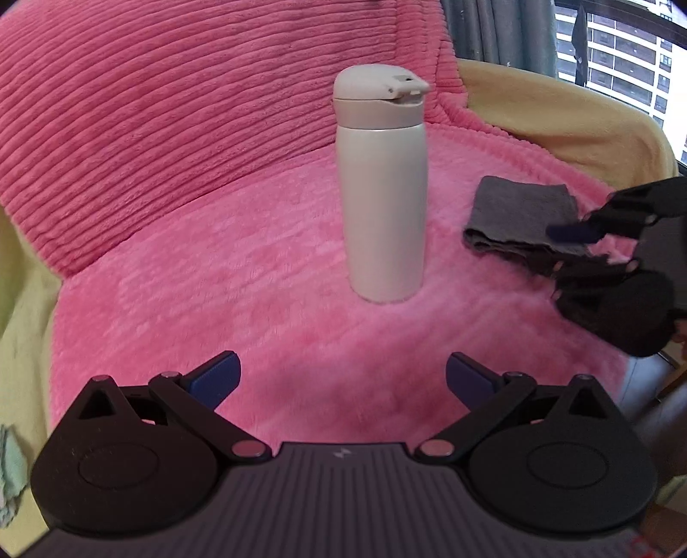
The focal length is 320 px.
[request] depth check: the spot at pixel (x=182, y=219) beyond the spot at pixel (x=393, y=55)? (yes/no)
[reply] No.
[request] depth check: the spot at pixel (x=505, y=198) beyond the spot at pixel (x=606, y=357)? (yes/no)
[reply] Yes.
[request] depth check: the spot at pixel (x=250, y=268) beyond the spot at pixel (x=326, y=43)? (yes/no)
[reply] No.
